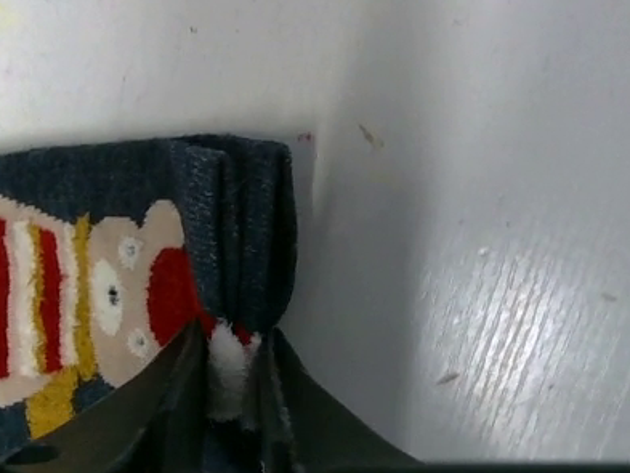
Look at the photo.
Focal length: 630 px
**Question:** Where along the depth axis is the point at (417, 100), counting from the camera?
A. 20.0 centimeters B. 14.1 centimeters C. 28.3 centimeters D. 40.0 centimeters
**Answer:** B

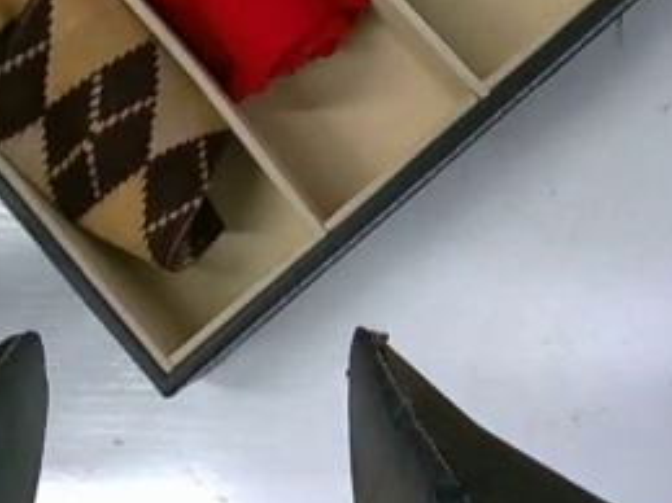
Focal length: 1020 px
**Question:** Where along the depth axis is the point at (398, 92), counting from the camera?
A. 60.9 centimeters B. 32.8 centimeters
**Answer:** B

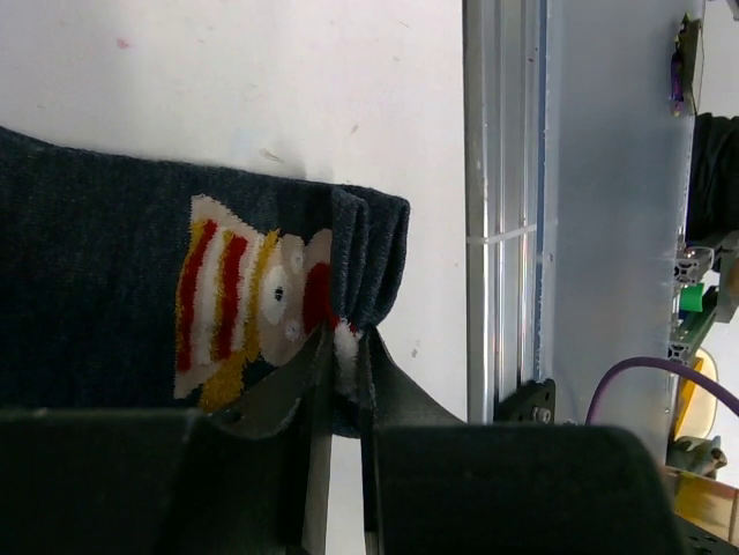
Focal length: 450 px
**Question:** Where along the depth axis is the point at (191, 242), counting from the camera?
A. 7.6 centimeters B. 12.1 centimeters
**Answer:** B

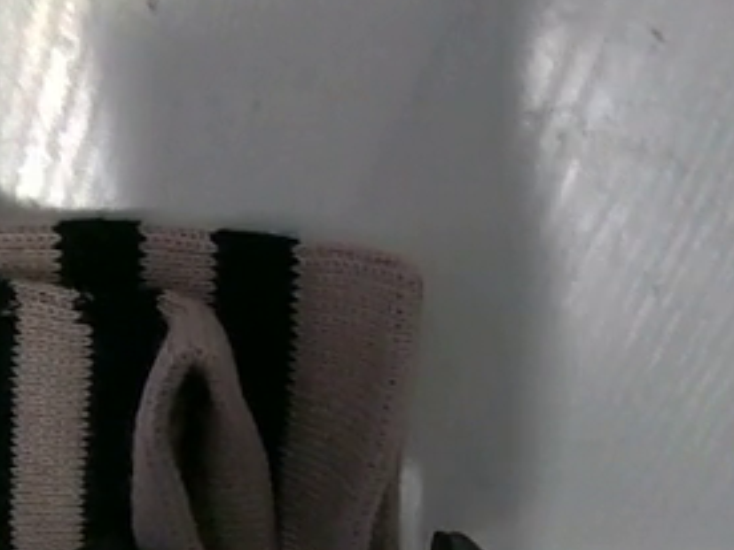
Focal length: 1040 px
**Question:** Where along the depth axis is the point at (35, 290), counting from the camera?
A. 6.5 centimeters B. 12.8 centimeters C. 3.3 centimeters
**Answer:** B

